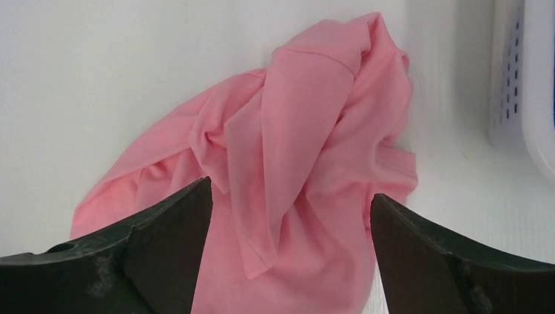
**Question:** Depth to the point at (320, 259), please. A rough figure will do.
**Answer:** 24 centimeters, roughly.

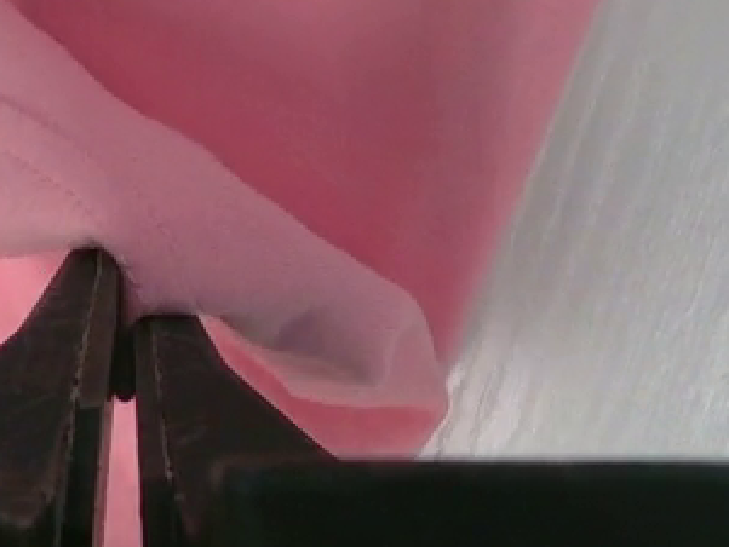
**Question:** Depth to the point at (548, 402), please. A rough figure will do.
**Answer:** 19 centimeters, roughly.

